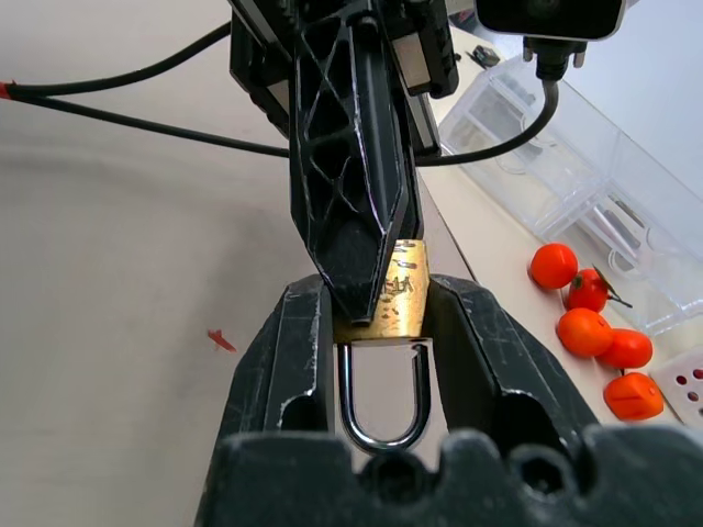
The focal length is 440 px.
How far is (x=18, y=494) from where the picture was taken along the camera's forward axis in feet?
0.487

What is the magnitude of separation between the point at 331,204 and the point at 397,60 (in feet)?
0.192

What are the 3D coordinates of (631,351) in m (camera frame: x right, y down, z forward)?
(0.230, 0.073, 0.347)

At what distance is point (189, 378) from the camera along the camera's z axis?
200 millimetres

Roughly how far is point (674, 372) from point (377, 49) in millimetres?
405

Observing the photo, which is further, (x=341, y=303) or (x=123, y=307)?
(x=123, y=307)

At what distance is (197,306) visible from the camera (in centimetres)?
22.2

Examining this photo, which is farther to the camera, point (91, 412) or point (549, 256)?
point (549, 256)

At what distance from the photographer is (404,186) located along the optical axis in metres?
0.100

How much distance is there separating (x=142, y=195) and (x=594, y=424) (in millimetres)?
243

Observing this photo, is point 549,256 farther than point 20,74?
Yes

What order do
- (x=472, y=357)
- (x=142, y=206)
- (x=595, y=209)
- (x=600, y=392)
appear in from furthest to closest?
(x=595, y=209)
(x=600, y=392)
(x=142, y=206)
(x=472, y=357)

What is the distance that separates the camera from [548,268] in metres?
0.379

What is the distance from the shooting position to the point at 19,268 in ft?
0.625

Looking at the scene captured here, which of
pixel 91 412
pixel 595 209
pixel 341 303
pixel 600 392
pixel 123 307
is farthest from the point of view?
pixel 595 209

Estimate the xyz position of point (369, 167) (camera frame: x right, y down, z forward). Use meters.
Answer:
(0.005, -0.021, 0.097)

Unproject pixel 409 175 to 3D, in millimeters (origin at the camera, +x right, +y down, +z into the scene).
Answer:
(17, -24, 119)

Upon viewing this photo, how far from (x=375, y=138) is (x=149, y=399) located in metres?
0.154

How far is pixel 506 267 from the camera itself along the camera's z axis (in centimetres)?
38.6

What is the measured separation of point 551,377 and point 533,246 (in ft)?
1.302

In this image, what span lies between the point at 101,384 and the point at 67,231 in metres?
0.081

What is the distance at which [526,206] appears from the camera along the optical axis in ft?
1.434

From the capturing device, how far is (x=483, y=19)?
14.4 centimetres
